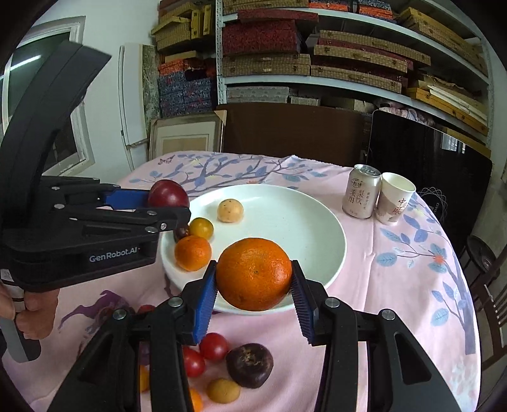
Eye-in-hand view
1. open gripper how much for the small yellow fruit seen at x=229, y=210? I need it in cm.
4.2 cm.
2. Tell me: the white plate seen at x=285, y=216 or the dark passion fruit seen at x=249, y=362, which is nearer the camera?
The dark passion fruit.
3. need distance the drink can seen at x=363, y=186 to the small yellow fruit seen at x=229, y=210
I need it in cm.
23.2 cm.
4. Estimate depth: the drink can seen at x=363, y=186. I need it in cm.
29.9 cm.
